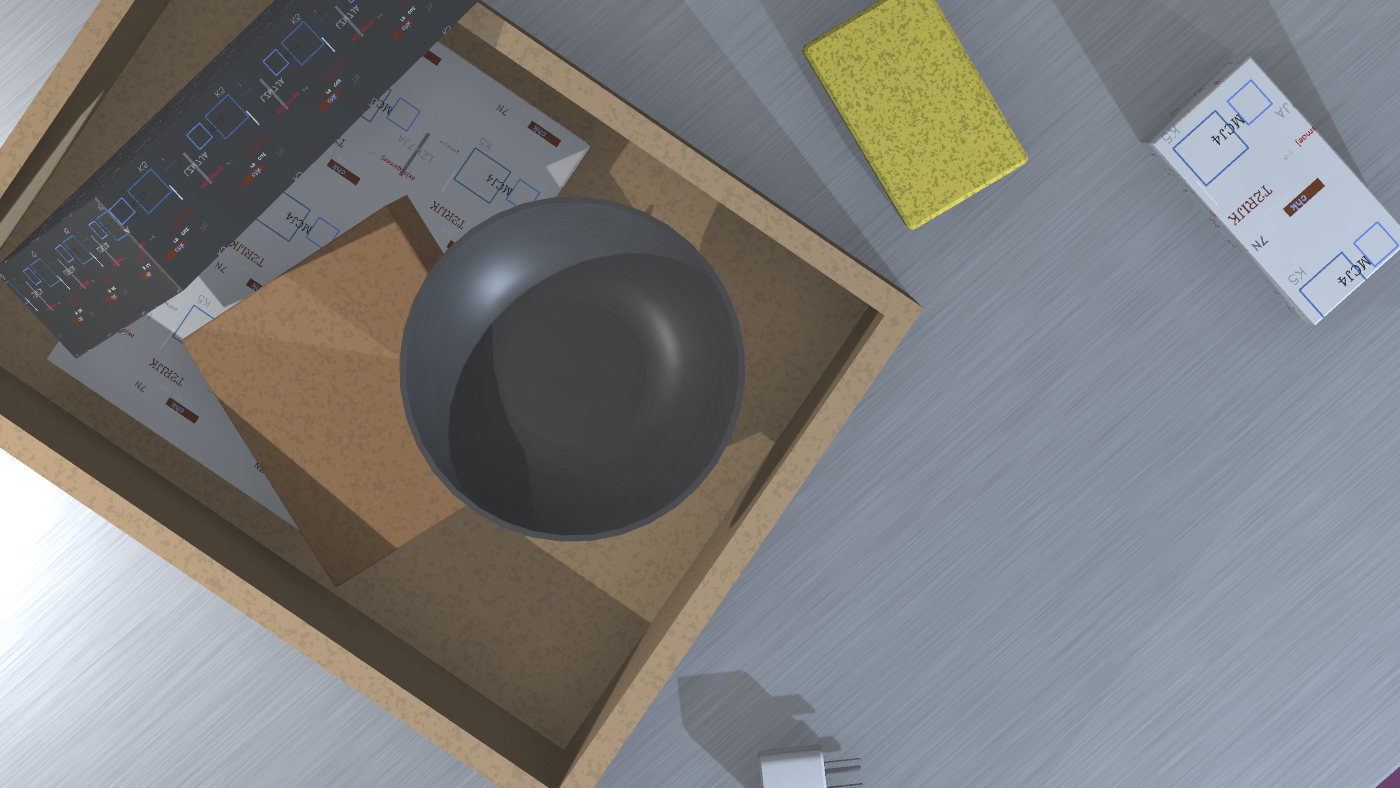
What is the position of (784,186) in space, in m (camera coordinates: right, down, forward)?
(0.042, -0.104, 2.780)

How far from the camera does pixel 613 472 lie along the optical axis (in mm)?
2661

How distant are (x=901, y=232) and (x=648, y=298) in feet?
0.572

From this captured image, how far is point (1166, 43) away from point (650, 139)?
1.022 ft

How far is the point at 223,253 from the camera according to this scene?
2752 mm

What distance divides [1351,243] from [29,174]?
641 mm

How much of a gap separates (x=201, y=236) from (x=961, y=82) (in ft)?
1.427

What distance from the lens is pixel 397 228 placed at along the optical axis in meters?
2.672

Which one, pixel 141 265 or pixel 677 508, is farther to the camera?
pixel 677 508

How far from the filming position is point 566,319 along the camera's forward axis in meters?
2.670

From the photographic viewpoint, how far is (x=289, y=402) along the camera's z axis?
2716 millimetres

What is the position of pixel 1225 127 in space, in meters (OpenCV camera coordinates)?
(0.255, -0.130, 2.701)

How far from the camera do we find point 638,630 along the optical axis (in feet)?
9.152

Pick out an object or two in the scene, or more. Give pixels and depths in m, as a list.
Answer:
- box (334,390): 2.706 m
- bowl (572,369): 2.669 m

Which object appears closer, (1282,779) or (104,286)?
(104,286)

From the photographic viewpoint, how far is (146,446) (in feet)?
9.132

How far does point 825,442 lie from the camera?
2617mm
